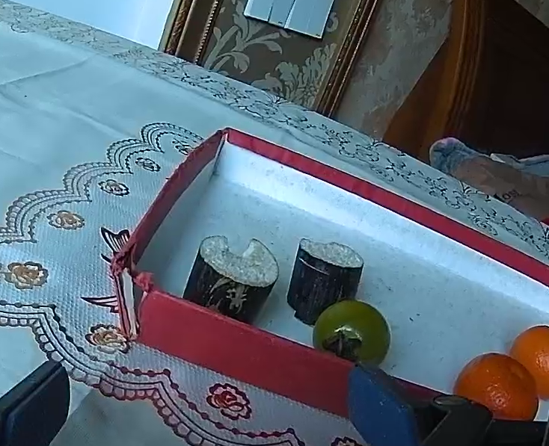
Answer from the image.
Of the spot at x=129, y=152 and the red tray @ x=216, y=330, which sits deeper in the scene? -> The spot at x=129, y=152
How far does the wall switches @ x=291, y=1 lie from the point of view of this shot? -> 36.9 in
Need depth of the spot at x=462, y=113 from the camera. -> 48.2 in
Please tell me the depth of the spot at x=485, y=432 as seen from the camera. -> 3.6 in
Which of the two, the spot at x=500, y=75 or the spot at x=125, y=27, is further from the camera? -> The spot at x=500, y=75
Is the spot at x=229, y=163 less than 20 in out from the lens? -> Yes
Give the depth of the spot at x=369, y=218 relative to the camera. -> 14.9 in
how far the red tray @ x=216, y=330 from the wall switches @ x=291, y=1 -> 33.7 in
